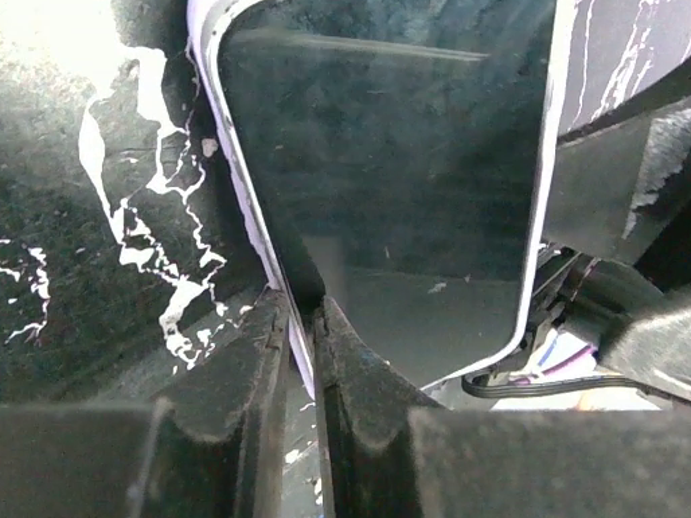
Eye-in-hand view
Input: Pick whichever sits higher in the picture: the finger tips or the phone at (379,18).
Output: the phone at (379,18)
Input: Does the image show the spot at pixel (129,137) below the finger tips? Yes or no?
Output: no
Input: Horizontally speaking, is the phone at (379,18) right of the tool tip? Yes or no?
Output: yes
